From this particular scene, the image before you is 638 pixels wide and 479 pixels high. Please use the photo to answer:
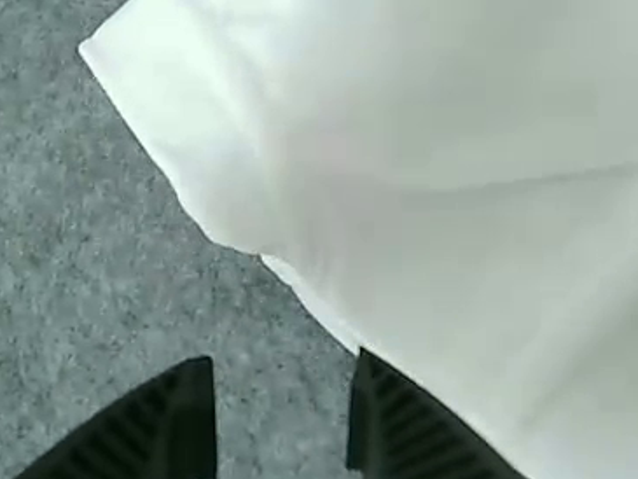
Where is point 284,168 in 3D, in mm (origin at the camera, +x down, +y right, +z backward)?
(-16, -8, -174)

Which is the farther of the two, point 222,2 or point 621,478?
point 222,2

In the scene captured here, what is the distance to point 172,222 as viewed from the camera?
19.4cm

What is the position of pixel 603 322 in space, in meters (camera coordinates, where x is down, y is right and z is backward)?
(0.016, 0.054, -0.155)

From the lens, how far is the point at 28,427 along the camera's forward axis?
0.679 ft

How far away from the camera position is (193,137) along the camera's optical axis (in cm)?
19.0

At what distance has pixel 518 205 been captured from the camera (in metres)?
0.16

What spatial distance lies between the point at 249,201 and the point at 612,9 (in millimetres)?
84

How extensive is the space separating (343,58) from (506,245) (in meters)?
0.05

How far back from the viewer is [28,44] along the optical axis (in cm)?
20.9

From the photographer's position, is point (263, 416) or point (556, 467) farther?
point (263, 416)

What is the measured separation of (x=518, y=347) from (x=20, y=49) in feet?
0.49

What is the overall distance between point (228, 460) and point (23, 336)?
6.7cm

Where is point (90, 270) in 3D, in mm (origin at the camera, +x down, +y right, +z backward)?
(8, -60, -202)

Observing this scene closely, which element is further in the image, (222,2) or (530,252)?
(222,2)

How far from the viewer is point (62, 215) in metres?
0.20

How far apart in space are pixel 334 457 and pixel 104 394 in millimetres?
63

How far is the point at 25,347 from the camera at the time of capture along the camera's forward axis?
20.8 centimetres

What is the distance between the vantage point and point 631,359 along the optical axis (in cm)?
15.4

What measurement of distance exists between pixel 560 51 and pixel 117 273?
0.380ft

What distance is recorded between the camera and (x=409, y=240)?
0.550ft
